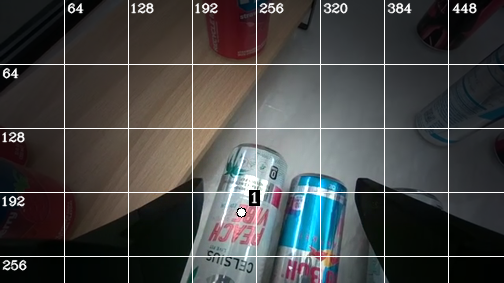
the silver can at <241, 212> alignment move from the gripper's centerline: 0.8 in to the left and 2.5 in down
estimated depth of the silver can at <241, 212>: 7.9 in
